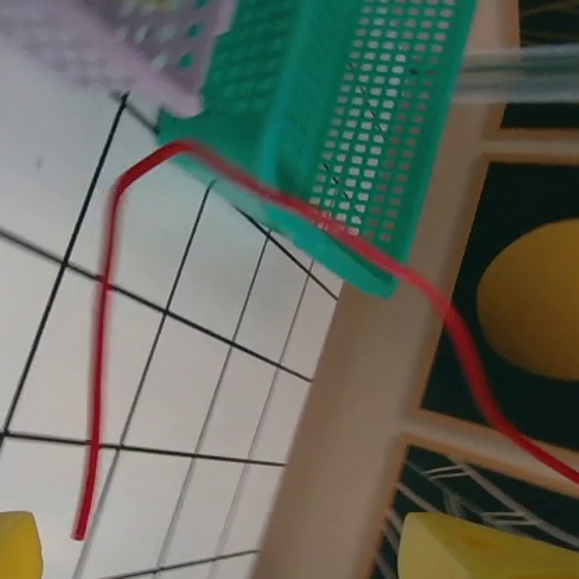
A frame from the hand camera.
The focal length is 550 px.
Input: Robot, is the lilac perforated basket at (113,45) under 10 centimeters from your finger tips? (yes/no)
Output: No
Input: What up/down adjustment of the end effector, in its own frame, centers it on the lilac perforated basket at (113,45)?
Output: 7.9 centimeters up
